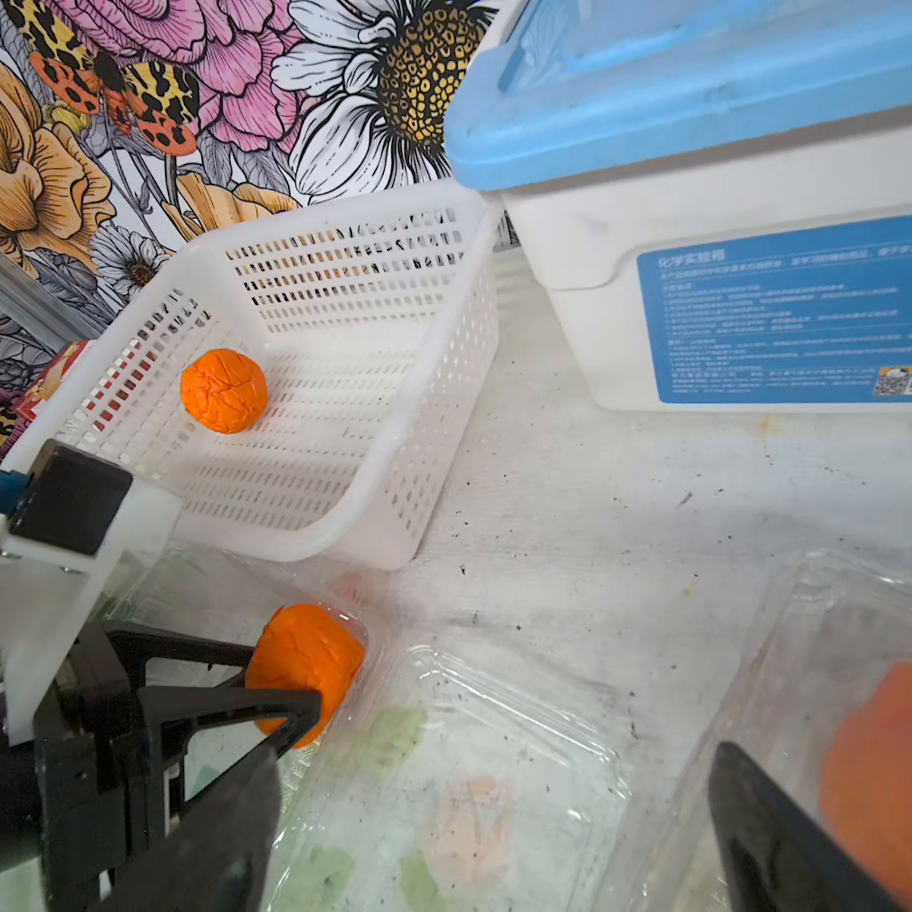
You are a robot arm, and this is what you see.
Which side of the orange seen at <222, 384> do I put my fingers on to slide it closer to the gripper, left or right, in the camera view?
1: right
2: left
2: left
Which side edge, right or left, could the orange seen at <222, 384> reach only after the longer sideways trip?
1: left
2: right
2: right
Suppose you stand behind the camera facing the same way. Which shoulder, right or left, is the container seen at <834, 204> farther from?
1: left
2: right
1: left
